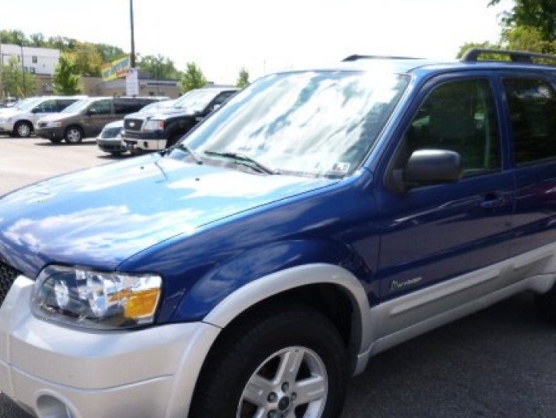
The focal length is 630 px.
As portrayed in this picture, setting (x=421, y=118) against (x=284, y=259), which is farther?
(x=421, y=118)

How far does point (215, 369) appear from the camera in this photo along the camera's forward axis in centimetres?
232

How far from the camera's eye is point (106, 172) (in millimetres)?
3487

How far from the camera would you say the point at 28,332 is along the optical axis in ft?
7.43

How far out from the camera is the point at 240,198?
2676 mm

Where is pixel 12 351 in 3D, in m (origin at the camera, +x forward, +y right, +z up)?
(2.32, -0.98, -0.53)

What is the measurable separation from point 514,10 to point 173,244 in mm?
30856

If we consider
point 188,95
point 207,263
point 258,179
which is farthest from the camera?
point 188,95

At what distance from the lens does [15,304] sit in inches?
92.9

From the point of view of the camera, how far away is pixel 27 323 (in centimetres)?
229

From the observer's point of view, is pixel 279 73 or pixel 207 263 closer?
pixel 207 263

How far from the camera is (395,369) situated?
3.74m

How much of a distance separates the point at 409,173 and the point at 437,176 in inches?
4.9

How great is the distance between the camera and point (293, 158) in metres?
3.14

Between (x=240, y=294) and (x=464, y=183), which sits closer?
(x=240, y=294)

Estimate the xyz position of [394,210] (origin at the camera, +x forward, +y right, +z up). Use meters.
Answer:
(2.92, 0.54, -0.01)

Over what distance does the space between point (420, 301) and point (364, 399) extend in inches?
25.6

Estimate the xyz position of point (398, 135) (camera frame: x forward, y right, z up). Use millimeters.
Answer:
(3021, 578, 353)

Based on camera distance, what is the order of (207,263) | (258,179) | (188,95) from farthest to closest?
(188,95)
(258,179)
(207,263)

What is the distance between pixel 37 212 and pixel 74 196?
0.69 ft

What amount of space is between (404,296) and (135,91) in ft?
83.8

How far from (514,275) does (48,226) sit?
8.88ft

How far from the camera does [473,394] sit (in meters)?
3.44
